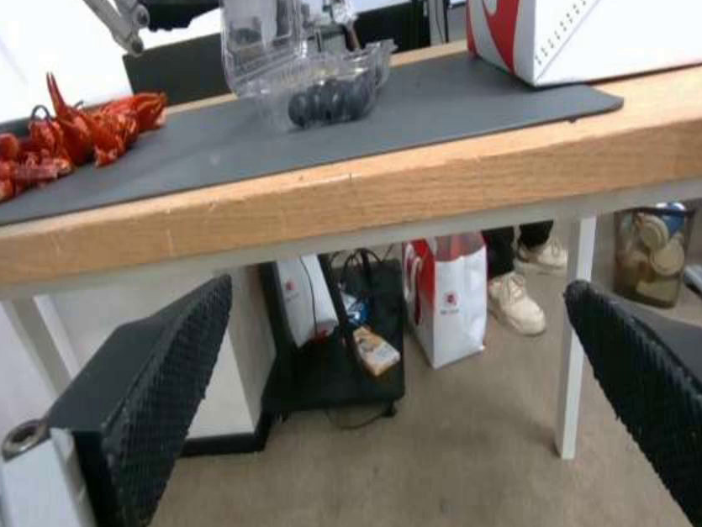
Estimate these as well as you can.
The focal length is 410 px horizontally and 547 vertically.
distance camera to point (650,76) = 24.5cm
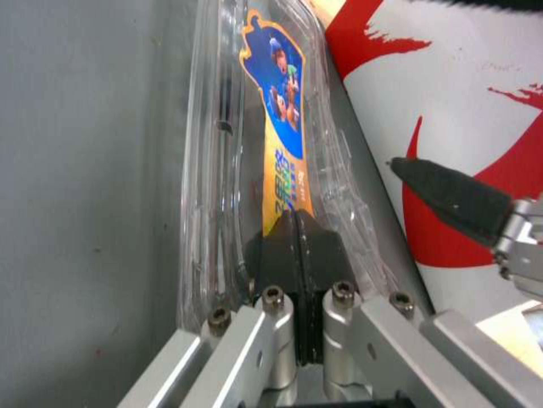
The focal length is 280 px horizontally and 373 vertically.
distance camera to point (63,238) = 9.3cm
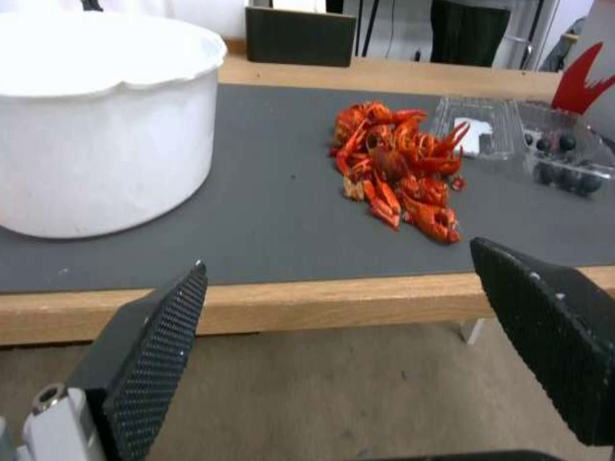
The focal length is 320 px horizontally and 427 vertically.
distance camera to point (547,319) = 8.4cm
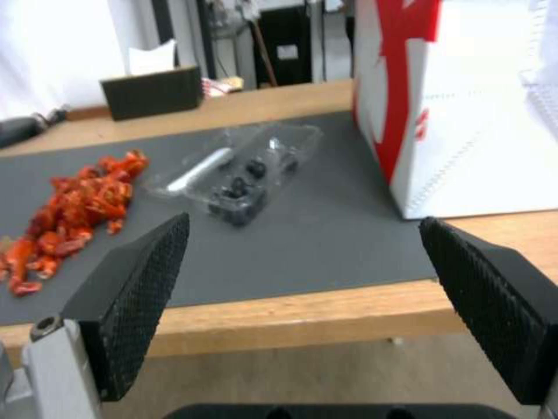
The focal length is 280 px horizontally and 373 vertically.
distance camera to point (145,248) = 9.6cm
